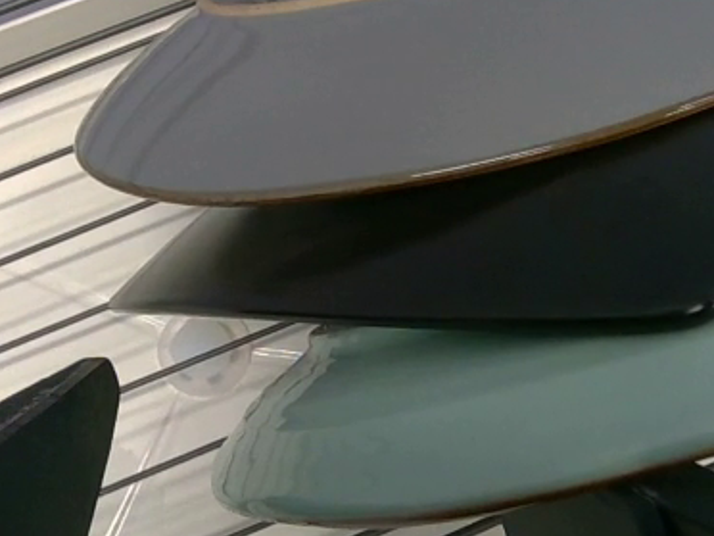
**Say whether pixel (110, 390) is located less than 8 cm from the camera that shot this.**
Nope.

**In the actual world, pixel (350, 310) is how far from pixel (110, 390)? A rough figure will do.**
Around 6 cm.

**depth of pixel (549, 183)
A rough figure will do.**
It's 11 cm away.

